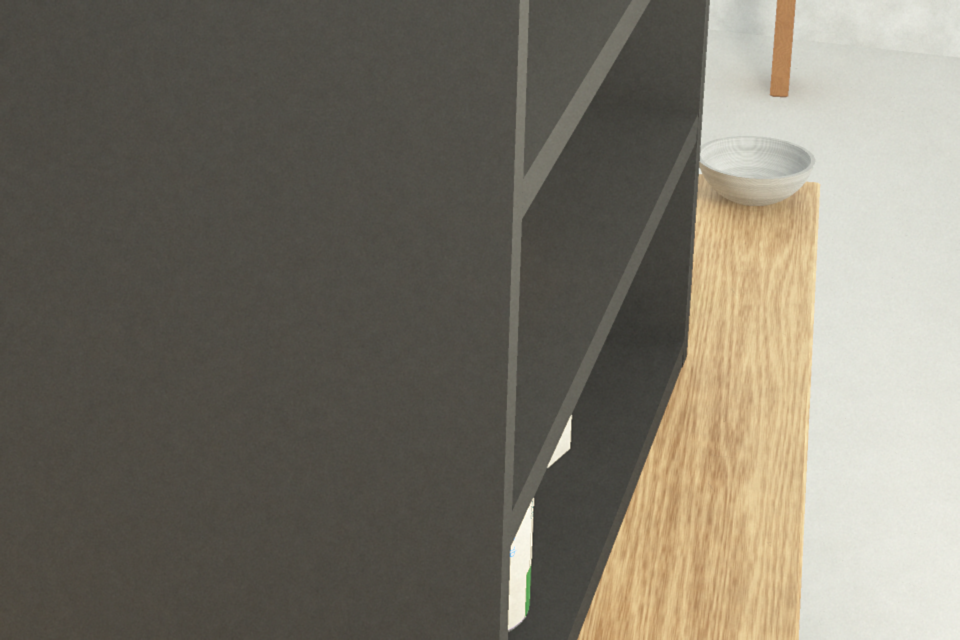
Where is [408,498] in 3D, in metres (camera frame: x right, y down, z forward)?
(-0.029, 0.073, 1.046)

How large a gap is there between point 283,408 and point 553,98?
0.175m

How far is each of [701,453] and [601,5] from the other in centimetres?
35.3

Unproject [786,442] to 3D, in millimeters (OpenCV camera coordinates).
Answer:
(177, 71, 1479)

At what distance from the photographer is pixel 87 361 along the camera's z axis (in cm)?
105.5

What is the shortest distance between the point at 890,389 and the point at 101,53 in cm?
234.9

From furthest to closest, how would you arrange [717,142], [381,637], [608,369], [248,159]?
[717,142] > [608,369] > [381,637] > [248,159]

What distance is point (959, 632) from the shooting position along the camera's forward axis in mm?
2715

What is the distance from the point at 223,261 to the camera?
102.1 cm

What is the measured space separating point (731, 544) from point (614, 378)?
0.571ft

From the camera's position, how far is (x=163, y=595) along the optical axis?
1.094 metres

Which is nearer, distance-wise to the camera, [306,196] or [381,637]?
[306,196]

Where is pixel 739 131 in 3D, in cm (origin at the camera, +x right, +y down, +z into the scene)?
(41.2, -29.9, 407.1)

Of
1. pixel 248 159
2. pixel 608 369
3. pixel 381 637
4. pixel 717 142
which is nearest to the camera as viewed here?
pixel 248 159

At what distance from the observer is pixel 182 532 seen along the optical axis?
1.079 meters

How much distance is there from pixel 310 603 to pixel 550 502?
0.315 meters

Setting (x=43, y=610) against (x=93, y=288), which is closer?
(x=93, y=288)

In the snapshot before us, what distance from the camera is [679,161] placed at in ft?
4.731

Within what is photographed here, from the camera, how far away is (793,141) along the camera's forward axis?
4.036 m

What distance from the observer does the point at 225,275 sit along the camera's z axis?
3.359ft

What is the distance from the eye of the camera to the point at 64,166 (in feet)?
3.349

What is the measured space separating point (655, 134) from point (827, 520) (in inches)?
60.27

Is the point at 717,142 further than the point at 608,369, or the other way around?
the point at 717,142
